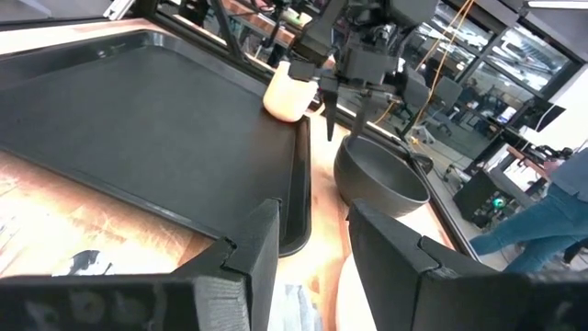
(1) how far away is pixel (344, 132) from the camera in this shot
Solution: Around 72.9 centimetres.
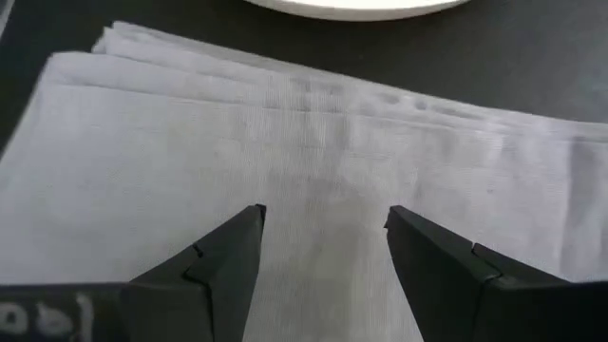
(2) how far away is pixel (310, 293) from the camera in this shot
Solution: Around 11.5 centimetres.
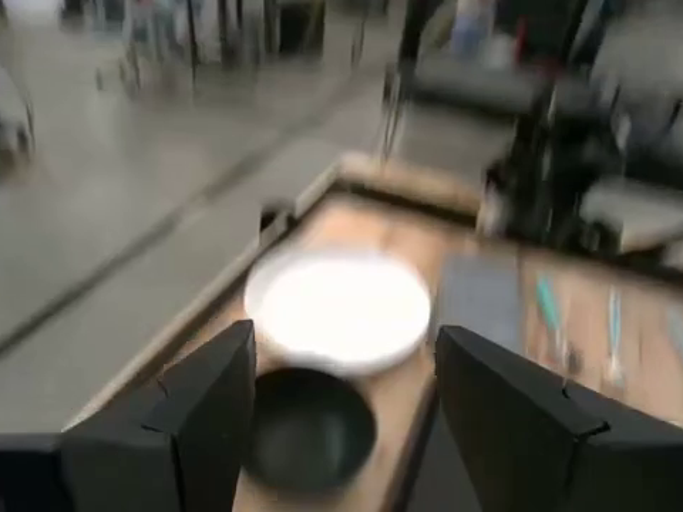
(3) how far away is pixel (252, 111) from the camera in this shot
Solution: Around 297.7 centimetres.
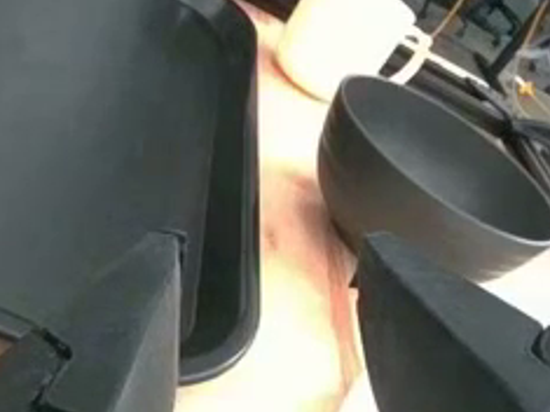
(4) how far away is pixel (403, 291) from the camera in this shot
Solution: Around 8.7 centimetres.
